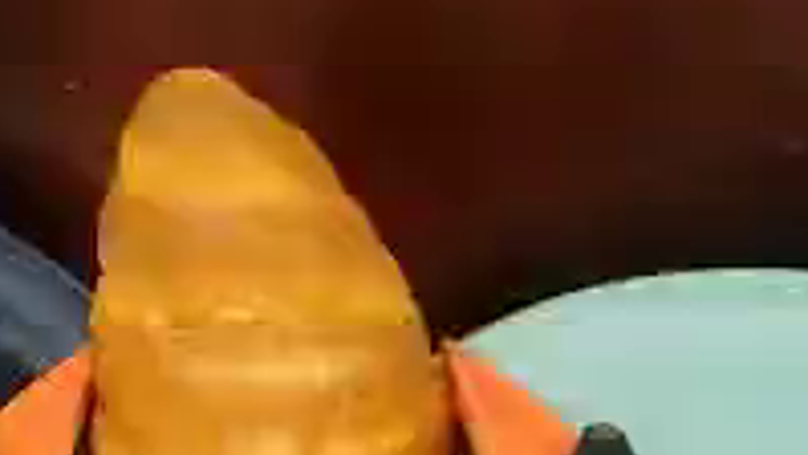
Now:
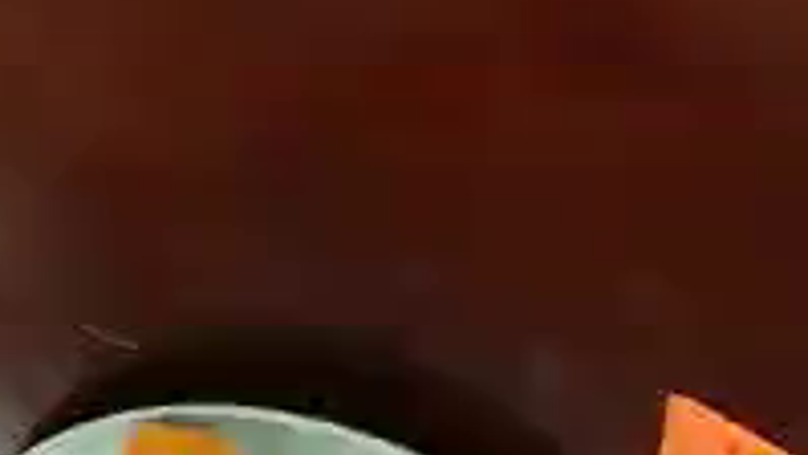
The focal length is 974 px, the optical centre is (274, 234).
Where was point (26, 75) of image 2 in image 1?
out of view
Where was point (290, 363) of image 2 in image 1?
out of view
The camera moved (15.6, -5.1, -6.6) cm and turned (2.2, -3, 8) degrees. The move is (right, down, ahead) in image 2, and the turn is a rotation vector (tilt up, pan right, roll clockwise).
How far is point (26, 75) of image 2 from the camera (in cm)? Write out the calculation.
Same point in image 1: out of view, so can't triangulate
Estimated depth ≈ 28.2 cm
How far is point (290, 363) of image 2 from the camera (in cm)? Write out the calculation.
Same point in image 1: out of view, so can't triangulate
Estimated depth ≈ 29.3 cm
